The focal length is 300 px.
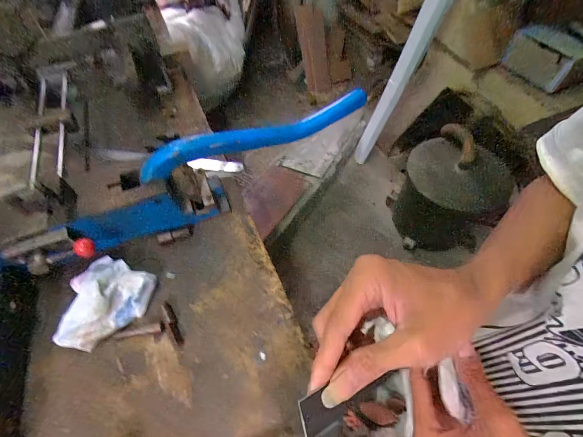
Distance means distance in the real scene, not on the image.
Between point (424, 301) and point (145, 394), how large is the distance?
0.466m

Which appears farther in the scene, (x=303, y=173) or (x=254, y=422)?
(x=303, y=173)

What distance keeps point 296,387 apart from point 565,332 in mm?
362

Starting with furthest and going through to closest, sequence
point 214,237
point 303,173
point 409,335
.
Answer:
point 303,173, point 214,237, point 409,335

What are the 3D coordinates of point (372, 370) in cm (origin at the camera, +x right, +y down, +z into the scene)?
(5.2, 9.6, 19.3)

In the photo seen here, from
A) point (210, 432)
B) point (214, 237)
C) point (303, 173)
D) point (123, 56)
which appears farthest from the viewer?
point (303, 173)

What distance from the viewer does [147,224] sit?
0.593 m

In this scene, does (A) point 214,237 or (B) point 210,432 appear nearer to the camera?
(B) point 210,432

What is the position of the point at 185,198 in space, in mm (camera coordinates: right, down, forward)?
(-211, -39, 606)

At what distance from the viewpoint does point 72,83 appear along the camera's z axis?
78.2 cm

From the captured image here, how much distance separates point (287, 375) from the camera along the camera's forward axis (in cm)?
47.5

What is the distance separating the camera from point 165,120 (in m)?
0.864

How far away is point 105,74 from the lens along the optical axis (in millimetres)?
791

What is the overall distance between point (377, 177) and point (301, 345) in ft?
5.057

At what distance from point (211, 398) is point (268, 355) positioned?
0.103 metres

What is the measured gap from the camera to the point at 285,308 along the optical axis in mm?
537

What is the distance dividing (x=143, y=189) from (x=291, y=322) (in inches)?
14.44

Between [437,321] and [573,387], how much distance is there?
12.3 cm

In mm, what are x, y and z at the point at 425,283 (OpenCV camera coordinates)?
(88, 43, 200)

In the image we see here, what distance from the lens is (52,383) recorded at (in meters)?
0.471

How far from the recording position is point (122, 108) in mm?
833

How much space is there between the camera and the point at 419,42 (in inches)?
50.27
